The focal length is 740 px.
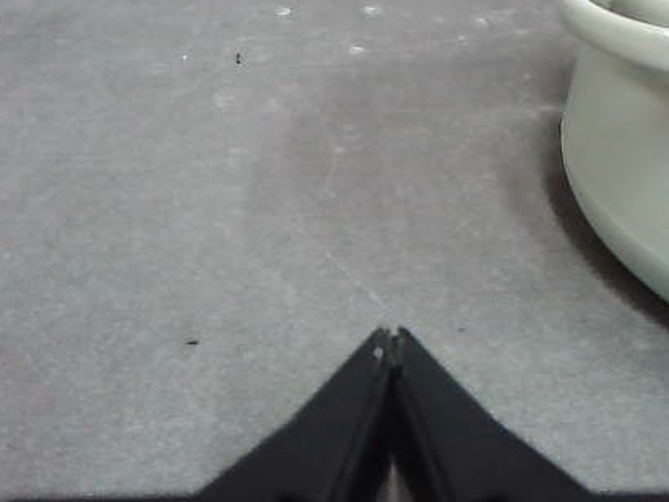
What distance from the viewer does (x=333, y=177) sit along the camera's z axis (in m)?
0.358

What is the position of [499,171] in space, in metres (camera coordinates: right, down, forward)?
(0.082, -0.040, 0.361)

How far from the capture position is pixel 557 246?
0.315 metres

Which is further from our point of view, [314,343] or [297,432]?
[314,343]

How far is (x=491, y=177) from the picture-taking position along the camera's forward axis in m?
0.356

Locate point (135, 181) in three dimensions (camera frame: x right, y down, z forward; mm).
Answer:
(-94, -34, 359)

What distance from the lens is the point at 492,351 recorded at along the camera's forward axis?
26.9 centimetres

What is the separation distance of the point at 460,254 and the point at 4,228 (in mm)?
197

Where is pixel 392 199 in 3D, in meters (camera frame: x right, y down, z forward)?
(0.027, -0.024, 0.344)

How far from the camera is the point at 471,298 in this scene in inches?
11.49

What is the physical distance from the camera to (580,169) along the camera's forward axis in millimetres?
288

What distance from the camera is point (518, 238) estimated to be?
0.319m

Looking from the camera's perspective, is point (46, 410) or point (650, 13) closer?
point (650, 13)

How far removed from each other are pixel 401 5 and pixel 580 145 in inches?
11.31

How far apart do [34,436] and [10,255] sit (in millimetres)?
97

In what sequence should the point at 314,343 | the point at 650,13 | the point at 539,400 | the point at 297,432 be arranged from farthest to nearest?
the point at 314,343 → the point at 539,400 → the point at 650,13 → the point at 297,432

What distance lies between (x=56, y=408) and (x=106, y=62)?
0.881 ft

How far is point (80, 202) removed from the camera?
0.345 m

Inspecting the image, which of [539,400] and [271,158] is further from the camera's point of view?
[271,158]

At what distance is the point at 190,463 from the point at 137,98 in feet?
0.816

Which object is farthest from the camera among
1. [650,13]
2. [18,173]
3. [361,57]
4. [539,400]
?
[361,57]

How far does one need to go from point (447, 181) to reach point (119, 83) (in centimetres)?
20.9

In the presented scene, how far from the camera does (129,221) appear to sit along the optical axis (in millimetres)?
334
